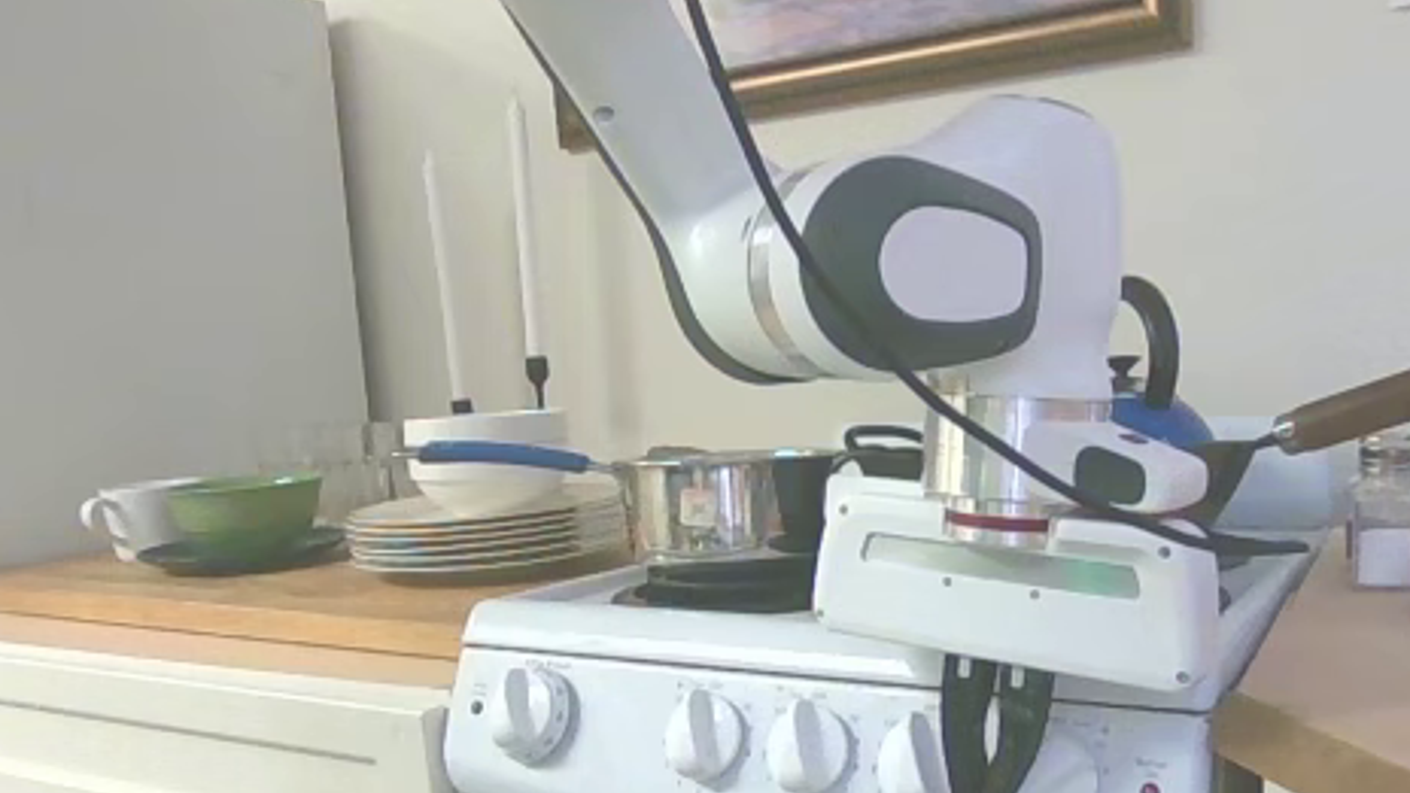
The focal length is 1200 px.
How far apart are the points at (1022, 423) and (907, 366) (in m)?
0.069
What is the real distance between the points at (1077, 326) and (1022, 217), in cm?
6.1
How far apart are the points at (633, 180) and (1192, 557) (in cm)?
29.8
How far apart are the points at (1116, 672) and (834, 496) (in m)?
0.167
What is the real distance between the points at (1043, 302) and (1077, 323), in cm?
2.0
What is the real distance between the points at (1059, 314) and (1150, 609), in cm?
13.4
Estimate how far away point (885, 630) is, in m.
0.594
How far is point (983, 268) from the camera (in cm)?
47.9
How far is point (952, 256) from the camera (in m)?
0.474
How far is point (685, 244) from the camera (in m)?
0.554
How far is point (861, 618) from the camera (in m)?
0.601
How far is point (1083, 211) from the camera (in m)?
0.519
